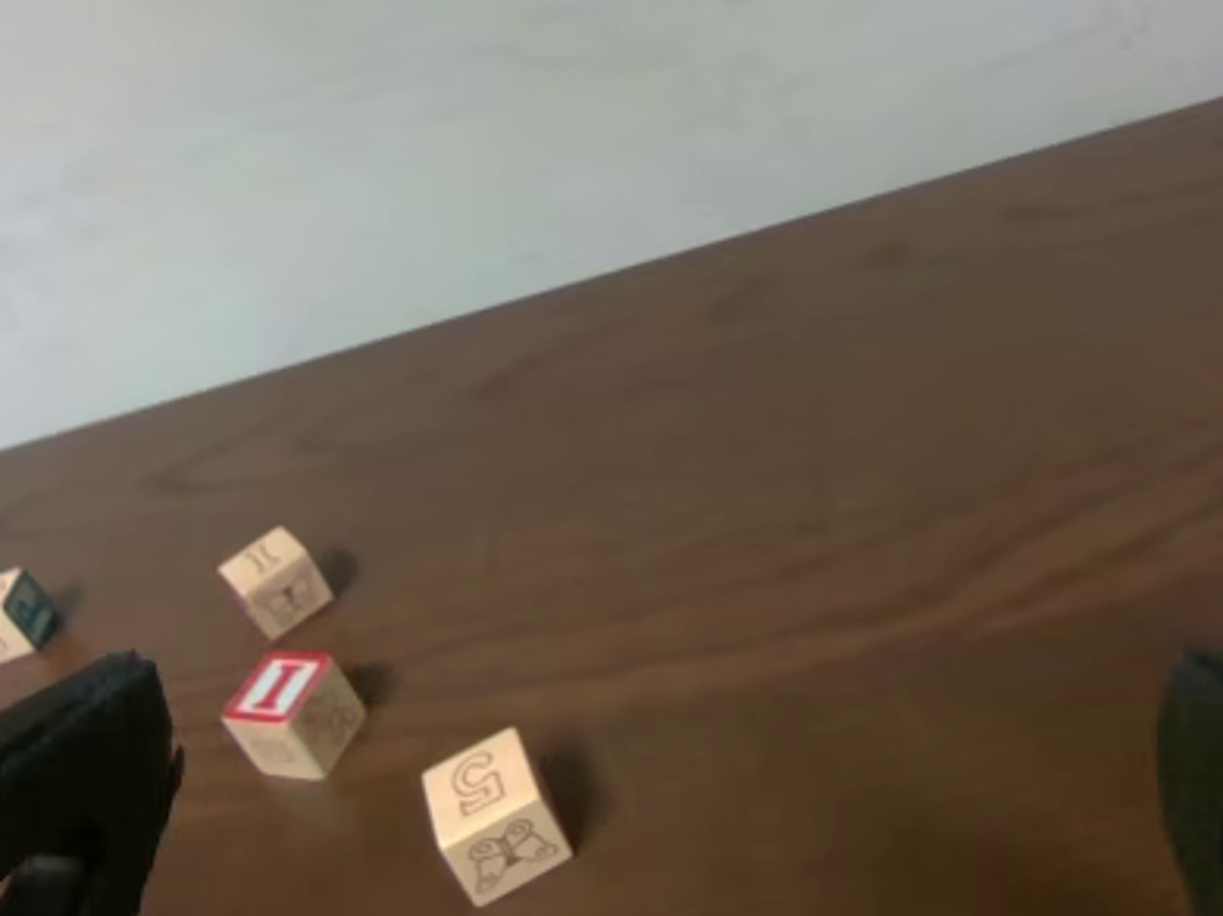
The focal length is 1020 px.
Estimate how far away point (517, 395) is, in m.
0.537
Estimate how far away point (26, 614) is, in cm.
46.3
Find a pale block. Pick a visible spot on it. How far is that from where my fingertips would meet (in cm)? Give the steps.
Where the fingertips would meet: pixel (645, 731), depth ~ 9.5 cm
Pale block: pixel (276, 583), depth ~ 41.0 cm
Ahead = object depth - fingertip depth = 41.0 - 9.5 = 31.5 cm
Right of the fingertips ~ -15.0 cm
Down from the fingertips ~ 5.6 cm
Distance = sqrt(ahead**2 + right**2 + down**2) = sqrt(31.5**2 + (-15.0)**2 + 5.6**2) = 35.3 cm
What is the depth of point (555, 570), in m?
0.407
